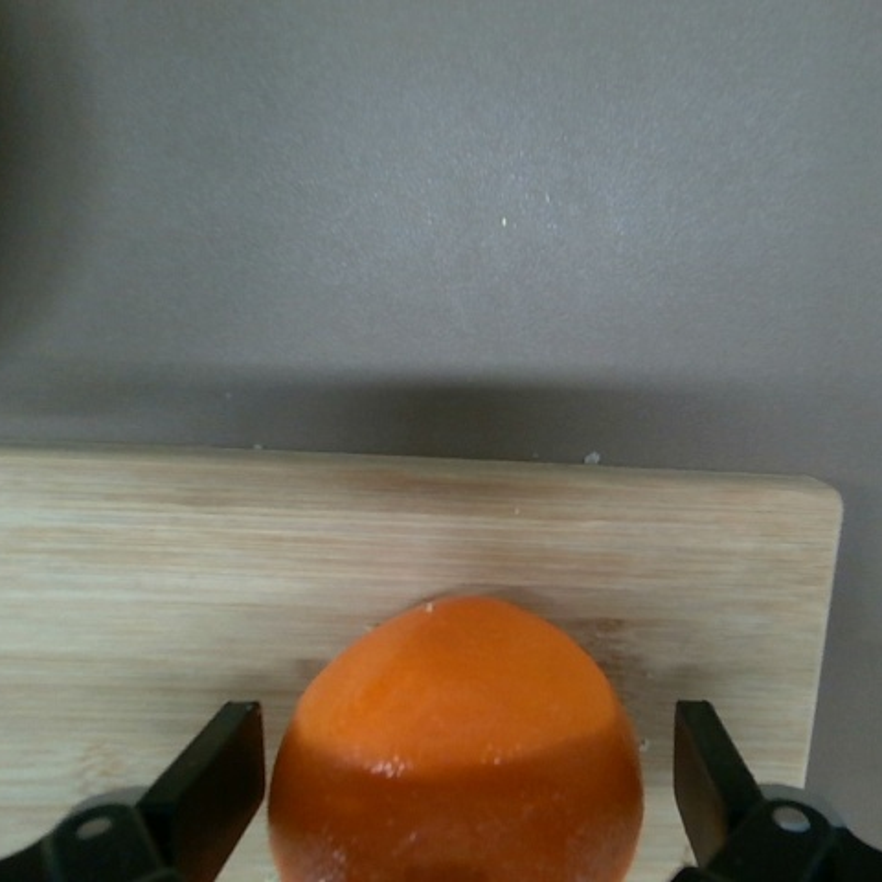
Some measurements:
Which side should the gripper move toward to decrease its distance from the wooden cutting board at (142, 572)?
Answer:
Left
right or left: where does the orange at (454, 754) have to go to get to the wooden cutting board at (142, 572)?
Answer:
Left
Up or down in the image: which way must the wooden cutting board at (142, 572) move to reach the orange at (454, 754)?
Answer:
Down
